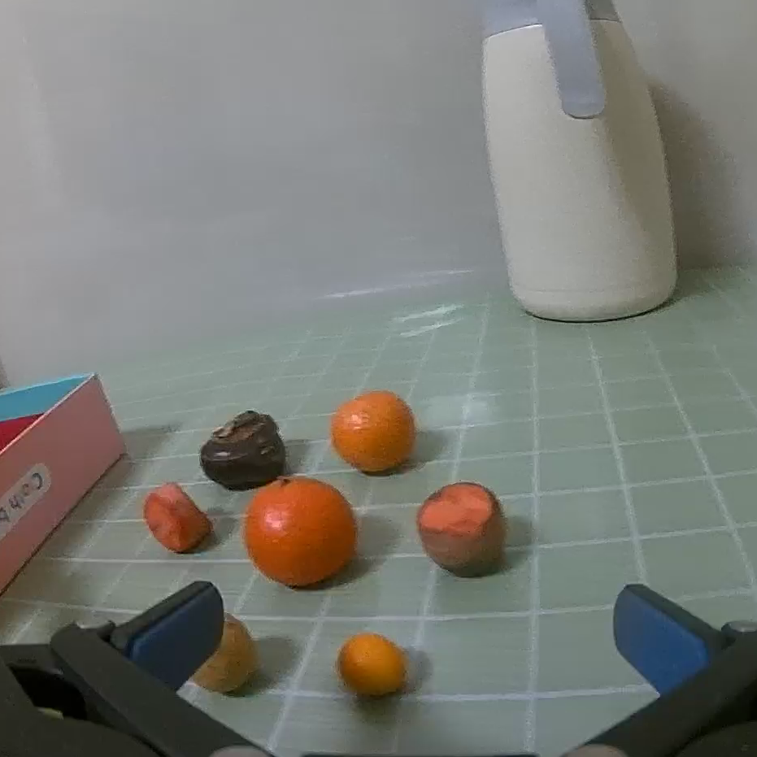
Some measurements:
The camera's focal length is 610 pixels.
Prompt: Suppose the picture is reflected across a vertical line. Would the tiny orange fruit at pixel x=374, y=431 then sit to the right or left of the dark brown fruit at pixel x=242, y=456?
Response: left

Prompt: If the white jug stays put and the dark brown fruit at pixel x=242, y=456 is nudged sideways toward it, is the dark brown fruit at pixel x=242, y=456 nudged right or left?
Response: right

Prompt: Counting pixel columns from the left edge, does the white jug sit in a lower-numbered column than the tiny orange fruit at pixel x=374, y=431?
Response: no

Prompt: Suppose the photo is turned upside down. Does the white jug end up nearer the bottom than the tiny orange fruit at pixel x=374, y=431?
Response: yes

